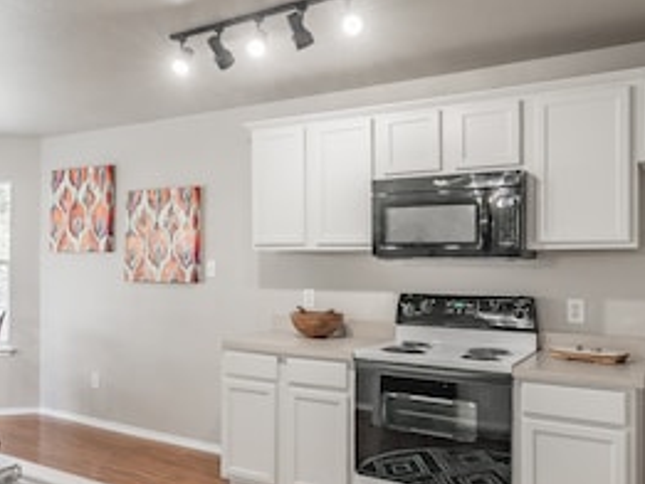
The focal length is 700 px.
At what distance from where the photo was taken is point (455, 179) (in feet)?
11.6

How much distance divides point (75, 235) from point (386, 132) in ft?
8.60

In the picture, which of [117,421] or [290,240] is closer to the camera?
[290,240]

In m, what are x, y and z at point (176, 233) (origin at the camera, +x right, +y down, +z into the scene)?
(-1.01, -0.06, 4.72)

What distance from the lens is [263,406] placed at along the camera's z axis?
365 cm

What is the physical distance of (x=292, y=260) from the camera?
433cm

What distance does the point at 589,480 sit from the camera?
297cm

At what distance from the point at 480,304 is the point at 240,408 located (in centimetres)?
132

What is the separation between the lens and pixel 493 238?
3.46 meters

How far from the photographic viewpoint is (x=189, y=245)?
15.3 ft

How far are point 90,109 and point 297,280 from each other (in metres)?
1.76

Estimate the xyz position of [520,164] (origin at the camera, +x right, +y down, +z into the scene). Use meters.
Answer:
(0.84, -0.33, 3.49)

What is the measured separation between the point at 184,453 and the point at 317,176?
2031mm

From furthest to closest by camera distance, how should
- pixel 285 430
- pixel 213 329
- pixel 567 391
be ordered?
pixel 213 329
pixel 285 430
pixel 567 391

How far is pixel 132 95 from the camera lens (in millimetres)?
4158

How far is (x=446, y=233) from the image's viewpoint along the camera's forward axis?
3543 mm

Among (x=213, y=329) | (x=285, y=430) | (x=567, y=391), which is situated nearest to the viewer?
(x=567, y=391)

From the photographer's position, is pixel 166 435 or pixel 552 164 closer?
pixel 552 164

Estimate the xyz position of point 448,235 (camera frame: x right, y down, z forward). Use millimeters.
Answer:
(553, -11, 3536)

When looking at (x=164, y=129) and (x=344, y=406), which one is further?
(x=164, y=129)

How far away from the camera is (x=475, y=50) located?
363 cm

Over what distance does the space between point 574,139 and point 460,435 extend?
1.37 meters

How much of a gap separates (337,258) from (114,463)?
1.87 m
